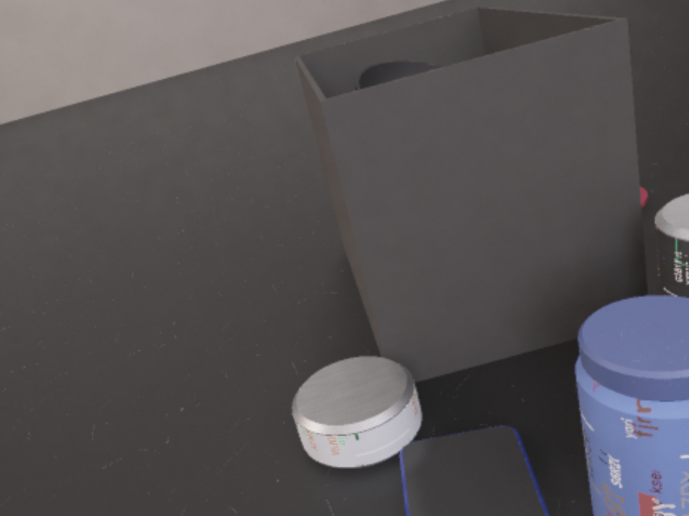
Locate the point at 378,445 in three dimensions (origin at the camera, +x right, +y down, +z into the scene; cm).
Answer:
(2.1, 11.8, 42.9)

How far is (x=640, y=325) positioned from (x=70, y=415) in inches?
18.64

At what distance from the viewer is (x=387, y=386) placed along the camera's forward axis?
1.486 ft

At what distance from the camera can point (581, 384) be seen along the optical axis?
315 mm

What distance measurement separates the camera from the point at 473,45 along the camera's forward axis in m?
0.71

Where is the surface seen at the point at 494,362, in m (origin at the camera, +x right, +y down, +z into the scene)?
(0.112, 0.078, 0.510)

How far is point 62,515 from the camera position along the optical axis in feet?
1.52

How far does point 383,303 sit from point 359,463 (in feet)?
0.37

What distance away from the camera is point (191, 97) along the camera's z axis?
2400 millimetres

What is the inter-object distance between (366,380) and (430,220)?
0.12m

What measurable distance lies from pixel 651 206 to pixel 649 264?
0.416ft

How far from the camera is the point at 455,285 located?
484mm

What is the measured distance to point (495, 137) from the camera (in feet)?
1.47

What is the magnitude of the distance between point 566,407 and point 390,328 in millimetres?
129

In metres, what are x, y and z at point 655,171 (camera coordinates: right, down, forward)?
(0.350, -0.098, 0.771)

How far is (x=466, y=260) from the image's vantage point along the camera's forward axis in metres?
0.48

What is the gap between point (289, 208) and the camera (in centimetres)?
96.6
